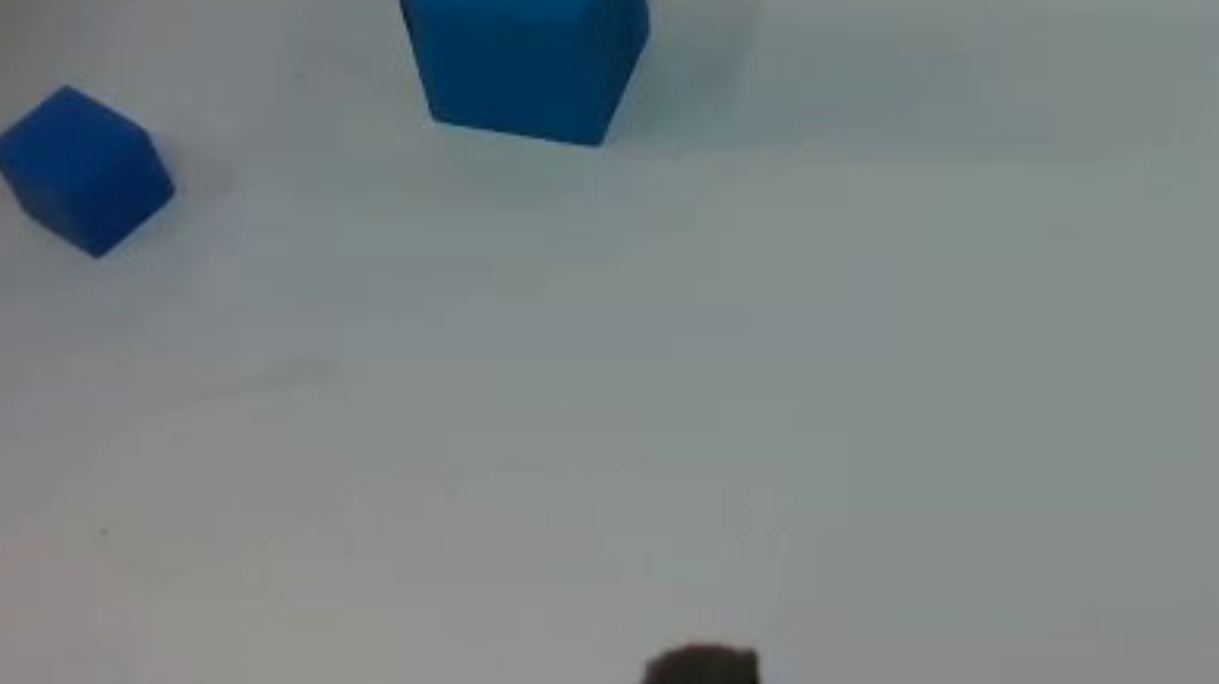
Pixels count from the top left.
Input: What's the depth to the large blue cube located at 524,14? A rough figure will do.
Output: Around 50 centimetres
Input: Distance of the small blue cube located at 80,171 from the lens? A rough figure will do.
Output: Around 50 centimetres
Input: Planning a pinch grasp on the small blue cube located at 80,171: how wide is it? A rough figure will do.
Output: Around 4 centimetres
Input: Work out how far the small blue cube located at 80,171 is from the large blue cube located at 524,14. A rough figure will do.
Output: Around 12 centimetres
